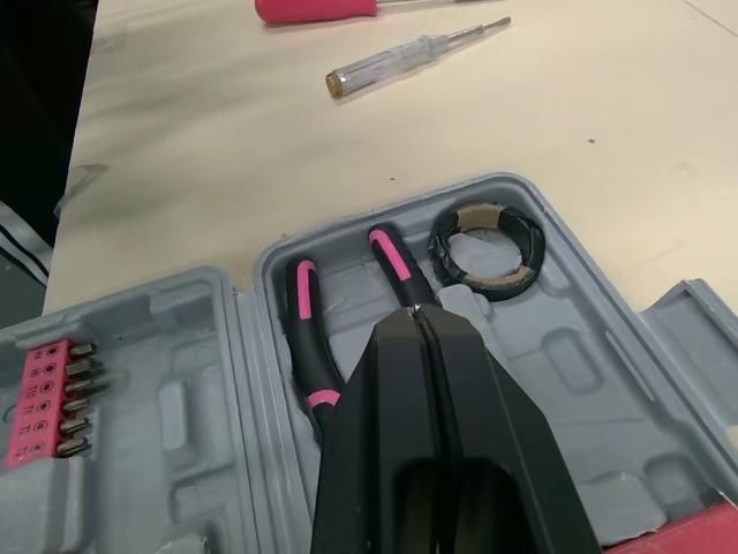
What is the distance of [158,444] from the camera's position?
0.517 ft

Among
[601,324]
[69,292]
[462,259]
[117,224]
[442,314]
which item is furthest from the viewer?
[117,224]

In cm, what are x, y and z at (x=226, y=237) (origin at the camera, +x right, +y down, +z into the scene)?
(-7.1, -2.0, 22.1)

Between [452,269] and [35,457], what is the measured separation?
15.8cm

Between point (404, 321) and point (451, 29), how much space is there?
0.28 meters

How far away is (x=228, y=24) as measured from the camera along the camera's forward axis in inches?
13.58

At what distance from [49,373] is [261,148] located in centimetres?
15.2

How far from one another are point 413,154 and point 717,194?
139mm

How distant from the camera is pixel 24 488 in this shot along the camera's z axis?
0.472 ft

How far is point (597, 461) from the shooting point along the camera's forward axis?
0.14 meters

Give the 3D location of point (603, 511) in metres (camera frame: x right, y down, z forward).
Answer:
(0.063, 0.064, 0.124)

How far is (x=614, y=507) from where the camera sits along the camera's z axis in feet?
0.41

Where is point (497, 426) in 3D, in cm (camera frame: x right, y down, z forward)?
(1.7, 2.0, 6.1)

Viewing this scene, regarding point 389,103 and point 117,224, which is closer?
point 117,224

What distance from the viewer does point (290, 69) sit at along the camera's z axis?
0.30 meters

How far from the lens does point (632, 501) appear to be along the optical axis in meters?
0.12

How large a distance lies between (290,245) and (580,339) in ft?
0.38

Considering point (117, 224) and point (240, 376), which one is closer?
point (240, 376)

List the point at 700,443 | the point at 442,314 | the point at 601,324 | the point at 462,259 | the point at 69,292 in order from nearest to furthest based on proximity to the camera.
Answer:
1. the point at 442,314
2. the point at 700,443
3. the point at 601,324
4. the point at 462,259
5. the point at 69,292

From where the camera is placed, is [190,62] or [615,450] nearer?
[615,450]

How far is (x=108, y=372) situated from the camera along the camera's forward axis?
179 millimetres

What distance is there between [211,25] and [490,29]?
0.21m

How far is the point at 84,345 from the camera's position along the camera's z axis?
17.9 cm
